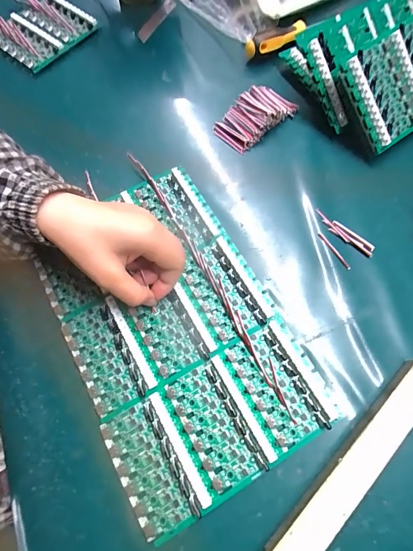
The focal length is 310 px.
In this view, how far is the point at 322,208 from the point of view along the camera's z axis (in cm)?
33.9

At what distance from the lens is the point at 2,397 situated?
28.4 cm

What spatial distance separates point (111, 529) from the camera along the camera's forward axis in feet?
0.81

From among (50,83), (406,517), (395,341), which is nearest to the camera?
(406,517)

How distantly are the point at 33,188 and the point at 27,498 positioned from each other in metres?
0.25

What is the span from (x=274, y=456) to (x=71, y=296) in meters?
0.24

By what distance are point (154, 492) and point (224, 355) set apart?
0.409ft

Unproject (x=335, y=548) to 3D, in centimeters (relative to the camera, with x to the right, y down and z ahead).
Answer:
(10.0, 21.1, 23.9)

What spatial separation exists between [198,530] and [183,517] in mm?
15

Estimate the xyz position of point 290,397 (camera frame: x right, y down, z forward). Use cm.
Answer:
(7.5, 10.9, 27.7)

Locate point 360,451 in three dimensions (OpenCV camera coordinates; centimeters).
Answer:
(12.3, 14.1, 24.8)

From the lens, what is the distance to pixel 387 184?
1.103ft

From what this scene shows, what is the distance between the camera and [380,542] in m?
0.24

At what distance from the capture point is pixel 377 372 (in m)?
0.29

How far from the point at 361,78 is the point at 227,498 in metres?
0.41

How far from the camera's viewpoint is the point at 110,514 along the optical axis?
0.25m

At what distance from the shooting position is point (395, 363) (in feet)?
0.95

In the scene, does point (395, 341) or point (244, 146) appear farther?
point (244, 146)

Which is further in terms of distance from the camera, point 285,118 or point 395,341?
point 285,118

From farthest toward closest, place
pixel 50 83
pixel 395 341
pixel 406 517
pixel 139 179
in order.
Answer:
pixel 50 83
pixel 139 179
pixel 395 341
pixel 406 517

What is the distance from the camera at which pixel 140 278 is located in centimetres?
29.5

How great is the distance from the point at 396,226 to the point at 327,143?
0.408ft

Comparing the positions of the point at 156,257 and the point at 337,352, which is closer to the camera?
the point at 156,257
